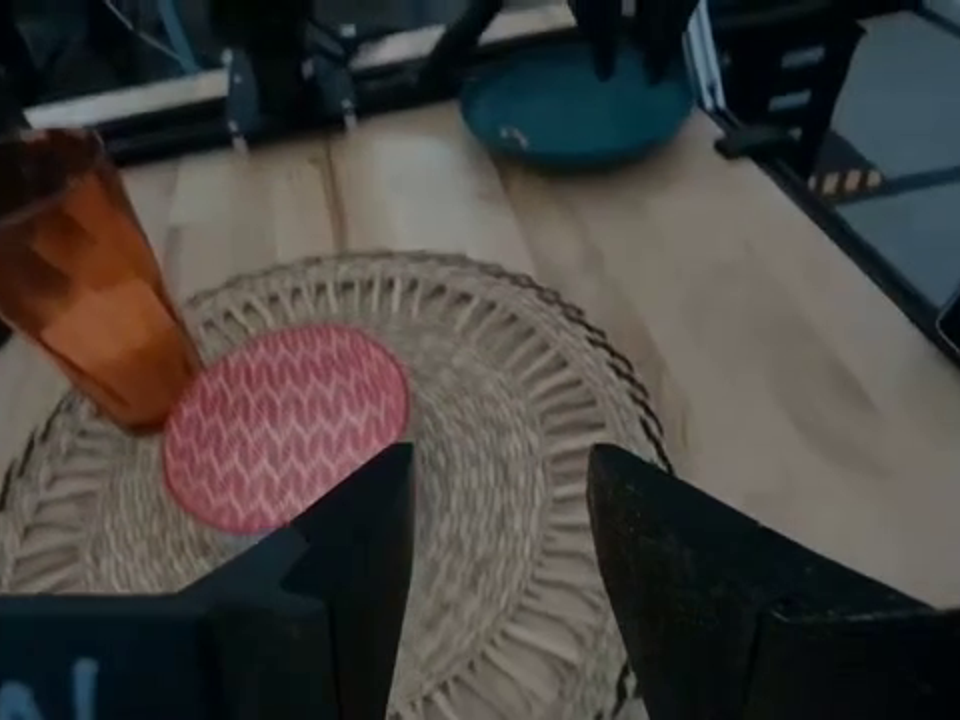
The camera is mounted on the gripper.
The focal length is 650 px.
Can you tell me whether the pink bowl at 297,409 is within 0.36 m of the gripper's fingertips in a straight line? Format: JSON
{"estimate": true}
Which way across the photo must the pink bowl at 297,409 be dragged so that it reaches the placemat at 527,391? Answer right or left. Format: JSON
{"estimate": "right"}
